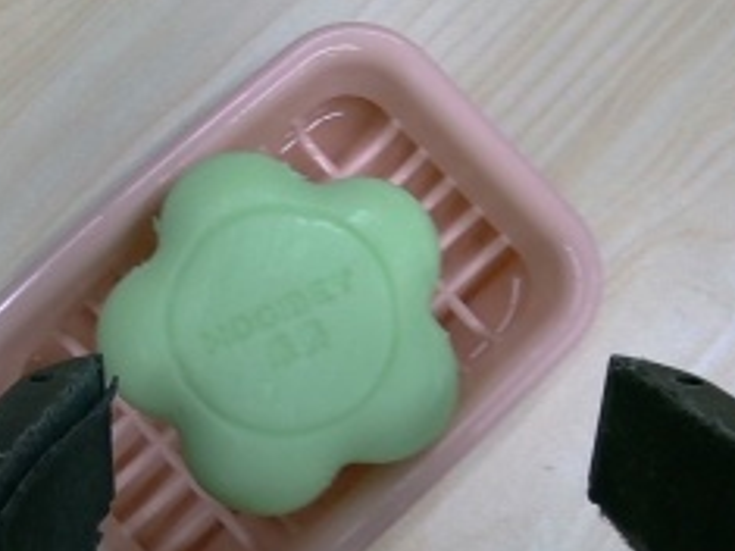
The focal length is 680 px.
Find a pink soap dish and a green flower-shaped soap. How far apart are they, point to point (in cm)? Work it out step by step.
Pink soap dish: pixel (351, 108), depth ≈ 15.6 cm
Green flower-shaped soap: pixel (276, 345), depth ≈ 11.3 cm
Difference across the image ≈ 5.8 cm
Depth difference = 15.6 - 11.3 = 4.3 cm
Straight-line distance = sqrt(difference across the image^2 + depth difference^2) = sqrt(5.8^2 + 4.3^2) = 7.2 cm
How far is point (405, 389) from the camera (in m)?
0.11
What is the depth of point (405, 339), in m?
0.11
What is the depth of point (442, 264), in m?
0.15
